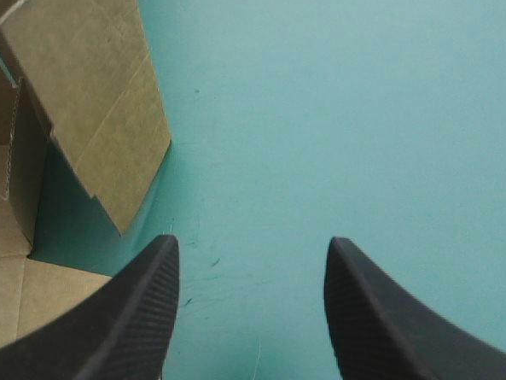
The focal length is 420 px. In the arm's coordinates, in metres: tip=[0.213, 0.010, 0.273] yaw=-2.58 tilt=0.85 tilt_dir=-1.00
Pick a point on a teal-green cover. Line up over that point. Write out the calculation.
Teal-green cover: pixel (333, 98)
Where the gripper would land: (247, 332)
Offset right in the picture ~ 0.075 m
Offset up in the picture ~ 0.198 m
Picture right, in the arm's axes = (cos(yaw), sin(yaw)) = (cos(-2.58), sin(-2.58)) = (-0.846, -0.533)
Picture up, in the arm's axes = (-sin(yaw), cos(yaw)) = (0.533, -0.846)
Move = offset right * picture right + offset up * picture up = 0.075 * (-0.846, -0.533) + 0.198 * (0.533, -0.846) = (0.042, -0.207) m
Target = tip + move = (0.213, 0.010) + (0.042, -0.207) = (0.255, -0.197) m
Distance to move = sqrt(0.042**2 + (-0.207)**2) = 0.211 m
Lined up before the move (within 0.02 m)? 0.211 >= 0.02, so no
